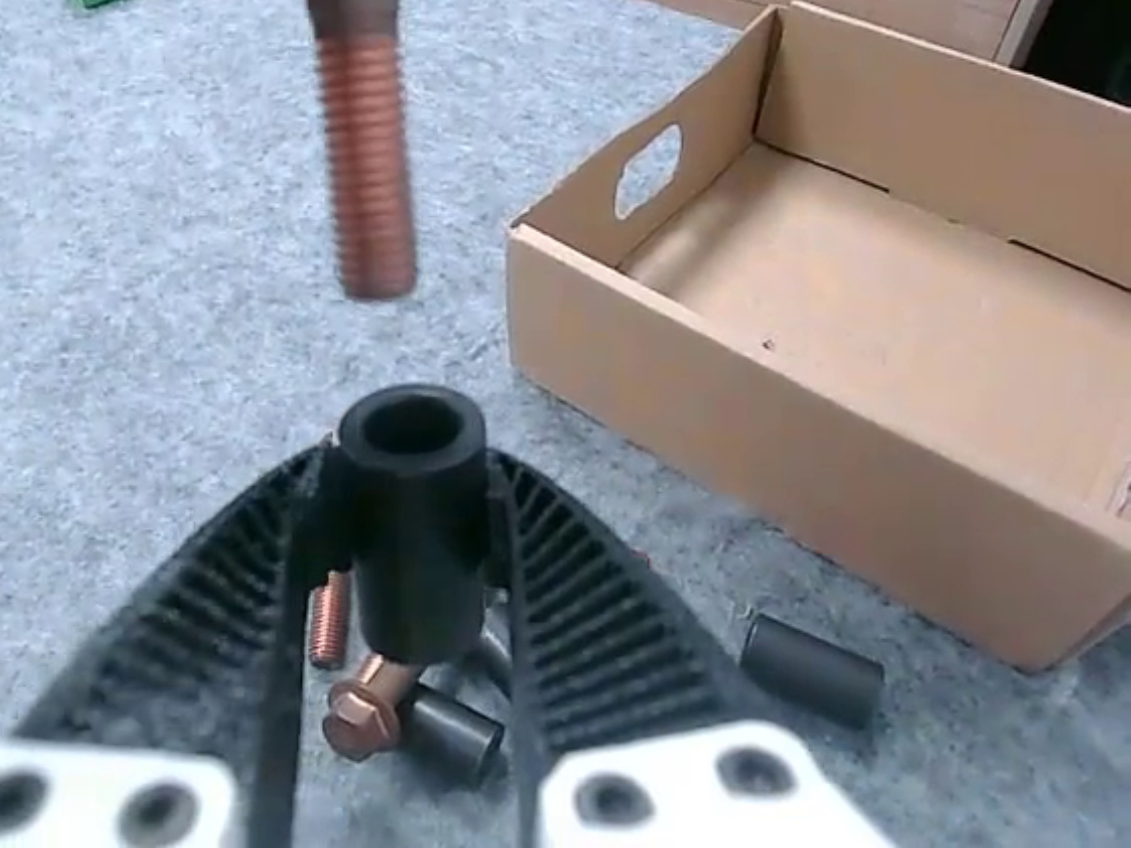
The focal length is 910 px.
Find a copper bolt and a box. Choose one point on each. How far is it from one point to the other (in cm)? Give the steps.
Copper bolt: pixel (361, 726), depth ≈ 22.8 cm
Box: pixel (859, 323), depth ≈ 33.4 cm
Difference in the image plane ≈ 19.7 cm
Depth difference = 33.4 - 22.8 = 10.6 cm
Total distance = √(difference in the image plane² + depth difference²) = √(19.7² + 10.6²) = 22.4 cm
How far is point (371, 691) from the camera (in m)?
0.23
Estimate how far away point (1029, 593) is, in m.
0.23
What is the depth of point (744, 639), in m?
0.26
